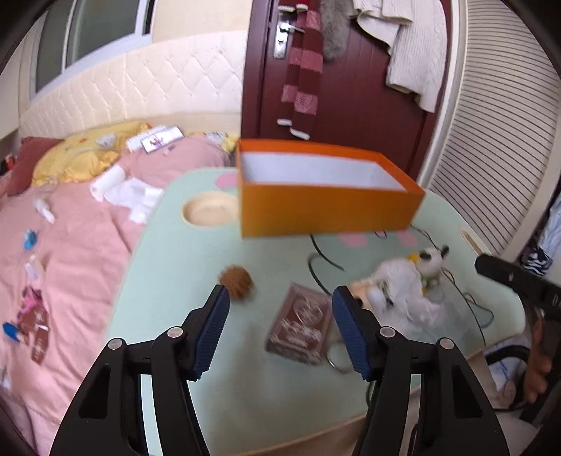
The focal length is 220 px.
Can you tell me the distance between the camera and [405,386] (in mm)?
45

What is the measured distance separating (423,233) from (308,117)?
1.764 feet

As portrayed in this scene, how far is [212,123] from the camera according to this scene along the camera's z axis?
731 millimetres

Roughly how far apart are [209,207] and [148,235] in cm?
9.4

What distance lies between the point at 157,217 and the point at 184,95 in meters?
0.691

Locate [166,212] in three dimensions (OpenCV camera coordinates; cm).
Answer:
(-14.5, -3.0, 25.0)

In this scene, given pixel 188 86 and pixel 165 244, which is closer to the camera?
pixel 165 244

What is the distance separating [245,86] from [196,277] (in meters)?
0.725

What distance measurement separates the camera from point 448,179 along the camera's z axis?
0.655m

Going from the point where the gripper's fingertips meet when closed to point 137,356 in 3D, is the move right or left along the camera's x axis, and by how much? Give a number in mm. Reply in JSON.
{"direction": "left", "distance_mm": 54}

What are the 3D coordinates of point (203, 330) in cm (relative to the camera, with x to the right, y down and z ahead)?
(-3.0, 3.8, 7.7)

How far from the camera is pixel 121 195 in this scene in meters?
0.406

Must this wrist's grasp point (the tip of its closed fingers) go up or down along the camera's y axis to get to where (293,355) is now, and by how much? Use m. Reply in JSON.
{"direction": "down", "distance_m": 0.050}

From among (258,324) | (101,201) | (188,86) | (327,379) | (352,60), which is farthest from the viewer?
(188,86)

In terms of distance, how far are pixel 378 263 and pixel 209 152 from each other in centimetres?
57.6

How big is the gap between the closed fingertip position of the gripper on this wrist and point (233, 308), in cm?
5.9

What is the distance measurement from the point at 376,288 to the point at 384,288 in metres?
0.019

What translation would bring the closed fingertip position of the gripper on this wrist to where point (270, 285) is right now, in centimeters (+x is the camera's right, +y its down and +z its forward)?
(-0.8, 1.0, 6.1)

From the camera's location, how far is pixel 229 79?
62.0 cm

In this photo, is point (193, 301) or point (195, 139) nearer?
point (193, 301)

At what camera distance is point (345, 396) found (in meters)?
0.120

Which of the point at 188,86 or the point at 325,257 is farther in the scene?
the point at 188,86

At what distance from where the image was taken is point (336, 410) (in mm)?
112

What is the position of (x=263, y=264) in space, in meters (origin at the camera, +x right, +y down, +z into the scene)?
(-0.015, 0.028, 0.208)

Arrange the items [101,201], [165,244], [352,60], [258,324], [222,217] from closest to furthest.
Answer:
1. [258,324]
2. [165,244]
3. [222,217]
4. [101,201]
5. [352,60]

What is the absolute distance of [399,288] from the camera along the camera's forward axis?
16.3 cm

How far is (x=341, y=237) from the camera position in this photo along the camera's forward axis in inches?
9.88
